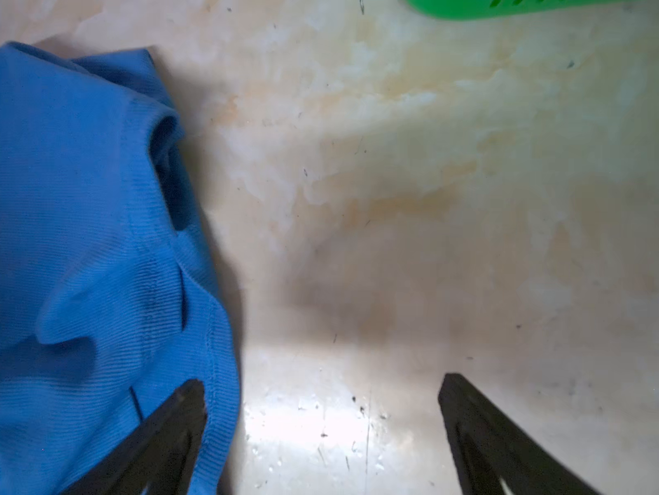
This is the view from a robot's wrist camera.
Prompt: From where this photo was taken, how far away is pixel 174,279?
Response: 137 mm

Prompt: From this vantage point, how far off is pixel 217,370?
Response: 137 mm

Prompt: From the camera, how far is pixel 154,93?
Response: 142 mm

Prompt: Estimate depth: pixel 36,49.
Response: 146 mm

Prompt: Which one's nearer, pixel 47,189 or pixel 422,41?
Response: pixel 422,41

Prompt: Give an estimate of the distance between pixel 217,370 and pixel 154,93.
Response: 138 mm

Prompt: Could you estimate how far pixel 647,370 is from the camera?
Response: 108 mm

